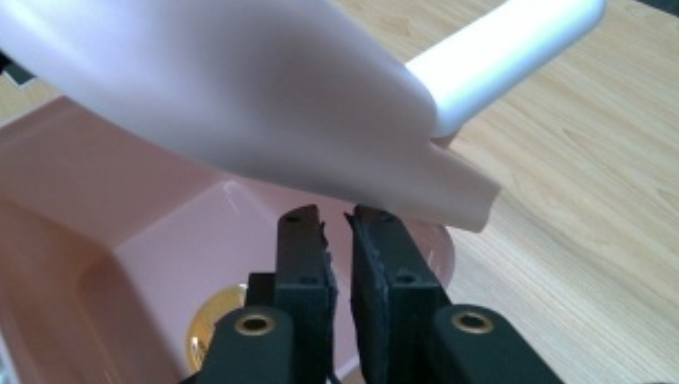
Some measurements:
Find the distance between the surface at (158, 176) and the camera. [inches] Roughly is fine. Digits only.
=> 13
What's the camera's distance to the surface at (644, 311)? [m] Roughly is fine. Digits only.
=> 0.29
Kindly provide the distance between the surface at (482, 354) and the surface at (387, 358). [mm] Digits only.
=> 18
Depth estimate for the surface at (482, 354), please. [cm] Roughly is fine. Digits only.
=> 6
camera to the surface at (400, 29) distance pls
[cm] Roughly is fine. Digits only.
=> 49
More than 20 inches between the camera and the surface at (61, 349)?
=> No.
